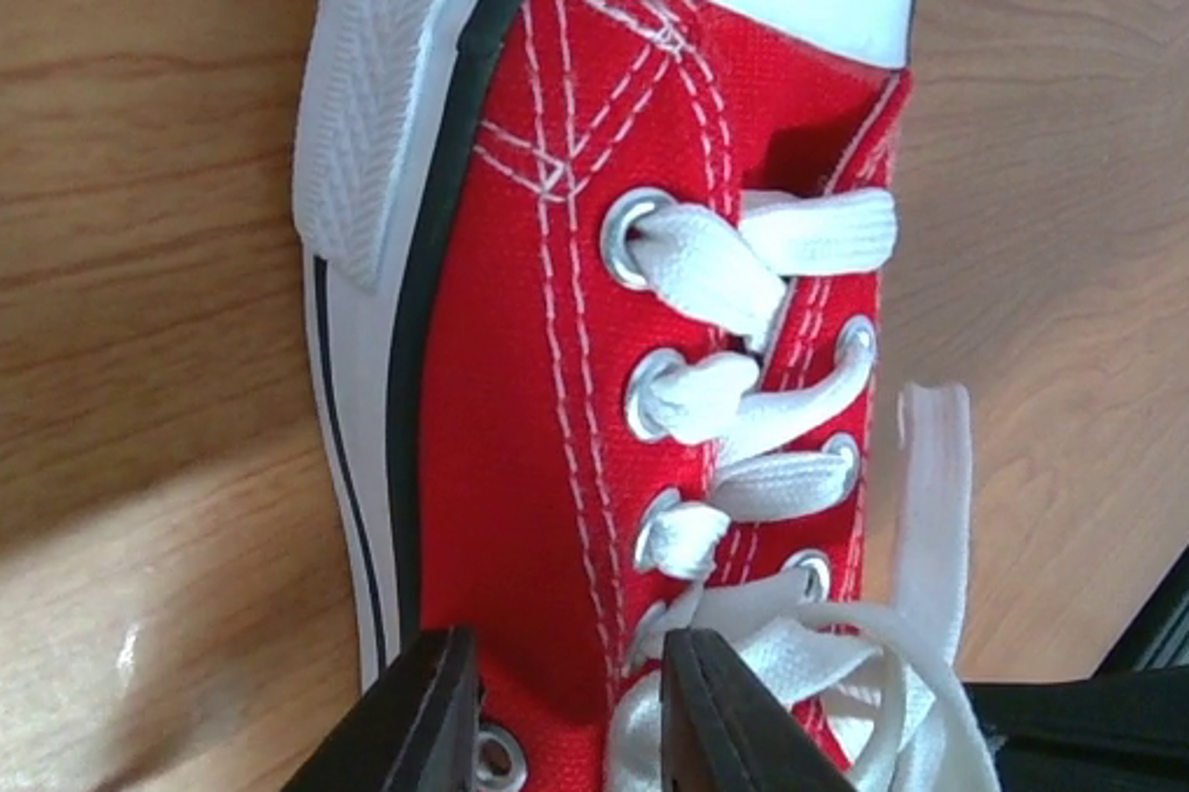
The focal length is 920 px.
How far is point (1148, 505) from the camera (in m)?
0.43
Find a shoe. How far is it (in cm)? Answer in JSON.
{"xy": [608, 87], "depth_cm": 8.5}
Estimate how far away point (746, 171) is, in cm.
10.8
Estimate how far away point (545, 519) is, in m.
0.09
